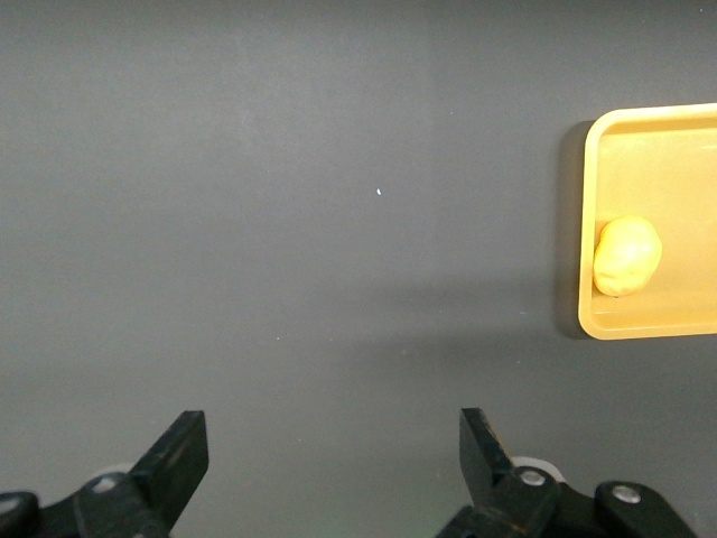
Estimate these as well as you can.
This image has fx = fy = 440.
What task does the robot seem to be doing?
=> Moving an object into or out of a container
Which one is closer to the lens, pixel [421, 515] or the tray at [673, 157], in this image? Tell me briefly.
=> The tray at [673, 157], it seems.
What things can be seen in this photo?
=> A yellow tray, a lumpy yellow object inside it, a grey surface and two black gripper fingers.
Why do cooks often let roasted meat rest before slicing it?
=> Resting helps the meat hold on to more of its juices when it is cut.
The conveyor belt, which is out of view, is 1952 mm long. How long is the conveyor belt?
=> 1952 mm
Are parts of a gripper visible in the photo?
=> Yes, they are.
